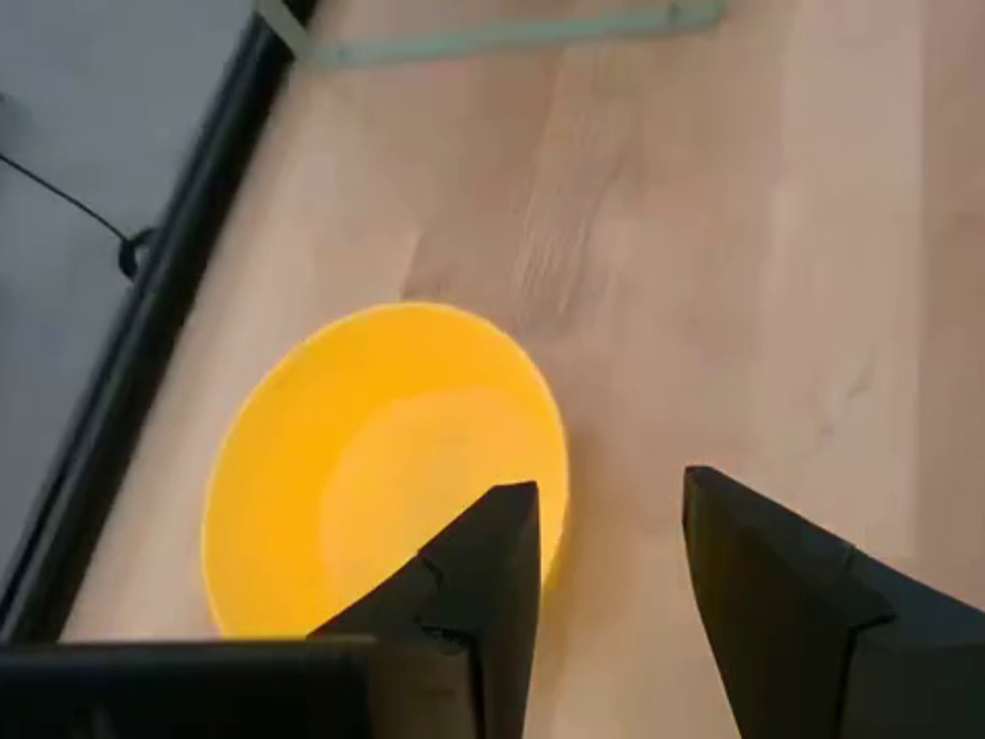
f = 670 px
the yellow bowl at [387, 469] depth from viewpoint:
24.5 centimetres
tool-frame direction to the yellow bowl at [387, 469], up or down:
down
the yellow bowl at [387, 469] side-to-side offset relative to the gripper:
left by 6.7 centimetres
